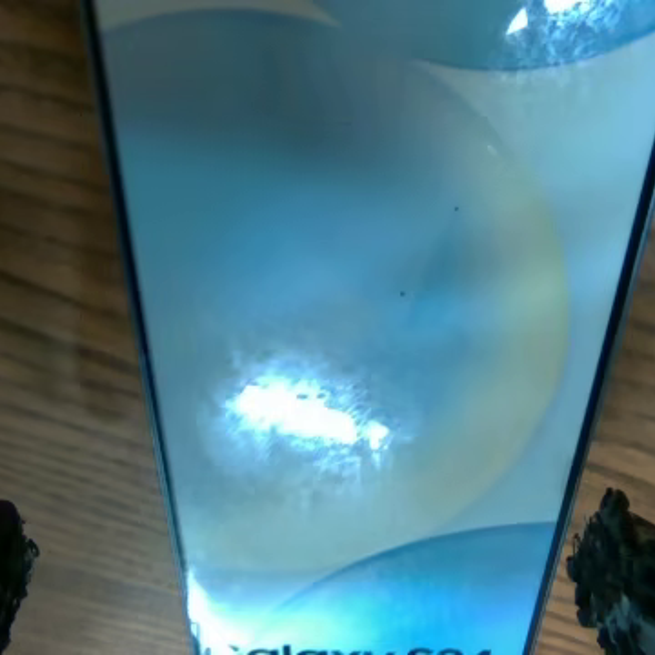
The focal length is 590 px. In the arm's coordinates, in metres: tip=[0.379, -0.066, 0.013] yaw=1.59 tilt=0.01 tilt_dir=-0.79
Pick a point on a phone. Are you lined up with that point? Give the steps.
Phone: pixel (388, 157)
Spot straight below the gripper: (310, 483)
Gap right in the picture ≈ 0.010 m
Gap up in the picture ≈ 0.058 m
Picture right, in the arm's axes = (cos(yaw), sin(yaw)) = (cos(1.59), sin(1.59)) = (-0.019, 1.000)
Picture up, in the arm's axes = (-sin(yaw), cos(yaw)) = (-1.000, -0.019)
Move = gap right * picture right + gap up * picture up = 0.010 * (-0.019, 1.000) + 0.058 * (-1.000, -0.019) = (-0.058, 0.009) m
Target = tip + move = (0.379, -0.066) + (-0.058, 0.009) = (0.321, -0.057) m
Distance to move = sqrt((-0.058)^2 + 0.009^2) = 0.059 m
Lined up (within 0.02 m)? 0.059 >= 0.02, so no
